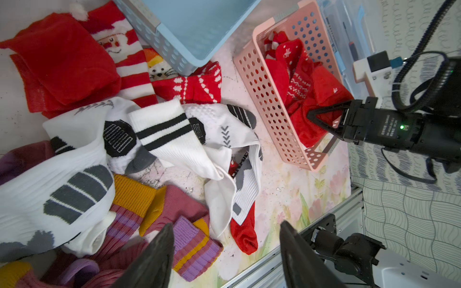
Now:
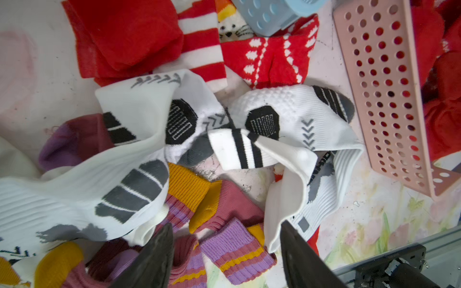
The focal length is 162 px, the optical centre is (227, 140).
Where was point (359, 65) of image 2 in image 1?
[254, 91]
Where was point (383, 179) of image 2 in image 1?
[293, 167]
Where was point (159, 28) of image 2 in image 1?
[101, 75]
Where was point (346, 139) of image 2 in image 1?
[249, 138]
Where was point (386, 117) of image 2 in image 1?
[277, 122]
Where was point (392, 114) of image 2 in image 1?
[278, 120]
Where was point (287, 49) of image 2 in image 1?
[202, 83]
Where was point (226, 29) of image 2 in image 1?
[157, 71]
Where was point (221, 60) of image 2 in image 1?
[153, 92]
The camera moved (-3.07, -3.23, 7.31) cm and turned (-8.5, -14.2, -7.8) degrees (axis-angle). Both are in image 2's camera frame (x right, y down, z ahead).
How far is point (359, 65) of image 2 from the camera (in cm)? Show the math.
Match in image 1: (254, 91)
Lens distortion: small
Without the rotation = (254, 91) rotated by (8.5, 14.2, 7.8) degrees = (310, 66)
Shift in x = 310 - 359 = -49 px
Pixels from centre = 310 - 227 = 83 px
Depth = (focal length * move right - pixels from centre * move ahead) / shift = (162 * (-3.07) - 83 * 7.31) / (-49) = (-497.34 - 606.73) / (-49) = -1104.07 / (-49) = 22.5 cm
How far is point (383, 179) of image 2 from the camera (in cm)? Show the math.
Match in image 1: (293, 167)
Lens distortion: small
Without the rotation = (293, 167) rotated by (8.5, 14.2, 7.8) degrees = (341, 157)
Shift in x = 341 - 383 = -42 px
Pixels from centre = 341 - 227 = 114 px
Depth = (focal length * move right - pixels from centre * move ahead) / shift = (162 * (-3.07) - 114 * 7.31) / (-42) = (-497.34 - 833.34) / (-42) = -1330.68 / (-42) = 31.7 cm
